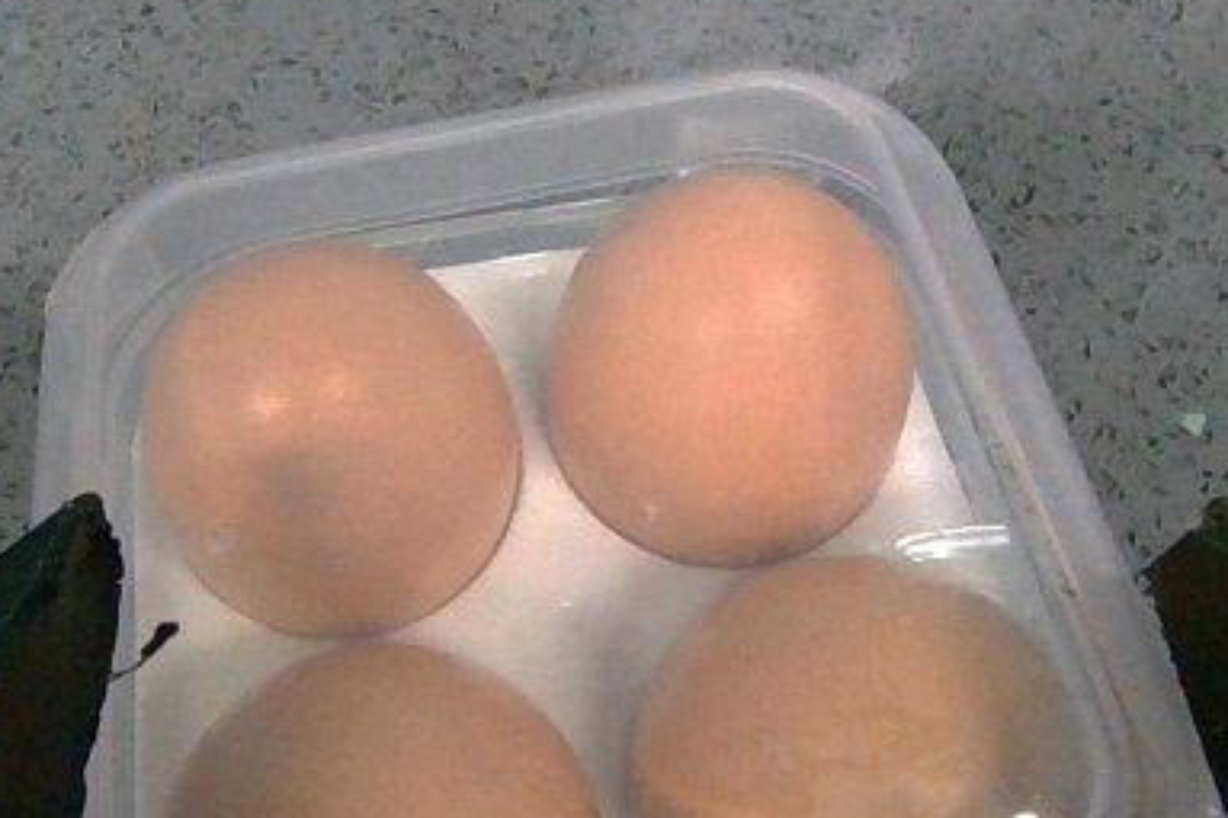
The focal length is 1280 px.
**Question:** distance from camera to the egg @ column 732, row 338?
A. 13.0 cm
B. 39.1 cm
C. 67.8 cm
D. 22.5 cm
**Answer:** A. 13.0 cm

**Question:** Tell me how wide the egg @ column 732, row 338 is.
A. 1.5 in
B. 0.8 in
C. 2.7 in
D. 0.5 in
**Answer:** A. 1.5 in

